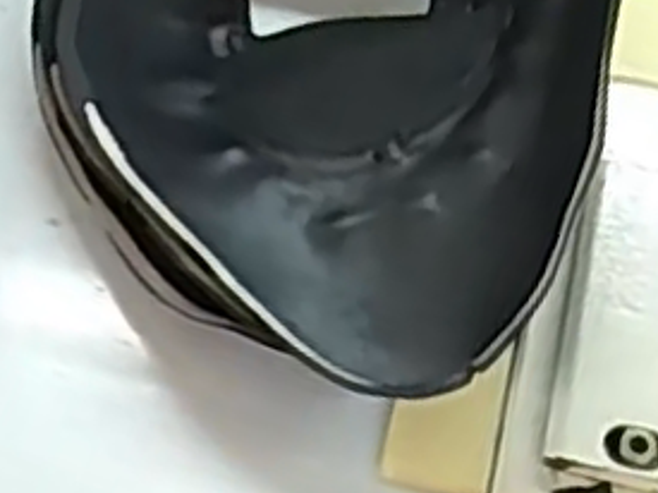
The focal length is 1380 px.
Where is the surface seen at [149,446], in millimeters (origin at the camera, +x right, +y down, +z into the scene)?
(-51, 56, 393)

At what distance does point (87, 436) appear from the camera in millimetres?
392

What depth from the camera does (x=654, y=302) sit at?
403 millimetres

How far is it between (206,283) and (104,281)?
0.171 ft

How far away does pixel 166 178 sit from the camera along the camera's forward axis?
0.41 metres

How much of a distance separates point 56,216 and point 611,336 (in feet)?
0.58

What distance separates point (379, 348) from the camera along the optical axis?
374 mm

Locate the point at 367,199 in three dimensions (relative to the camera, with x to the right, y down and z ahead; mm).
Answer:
(11, -14, 402)

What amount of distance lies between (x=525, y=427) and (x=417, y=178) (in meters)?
0.08

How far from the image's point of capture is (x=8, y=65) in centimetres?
47.2

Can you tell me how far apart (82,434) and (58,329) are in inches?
1.43

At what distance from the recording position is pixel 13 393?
398mm

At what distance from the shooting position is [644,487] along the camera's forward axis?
0.38 m

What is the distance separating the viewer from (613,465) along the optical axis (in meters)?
0.38

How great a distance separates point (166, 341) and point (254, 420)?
3.8 centimetres

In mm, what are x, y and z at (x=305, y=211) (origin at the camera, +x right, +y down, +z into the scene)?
(-7, -10, 403)

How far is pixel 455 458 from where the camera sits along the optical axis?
39.4 centimetres

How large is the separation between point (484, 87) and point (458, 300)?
0.243 ft
